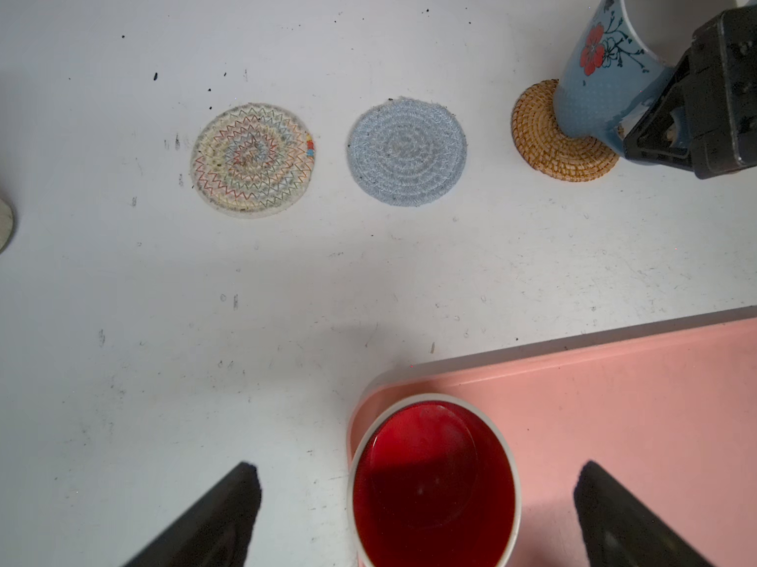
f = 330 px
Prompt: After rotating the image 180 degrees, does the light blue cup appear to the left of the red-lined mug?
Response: Yes

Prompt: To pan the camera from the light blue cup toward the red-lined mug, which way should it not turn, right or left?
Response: Right

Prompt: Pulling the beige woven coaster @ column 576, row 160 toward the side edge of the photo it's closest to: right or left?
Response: Right

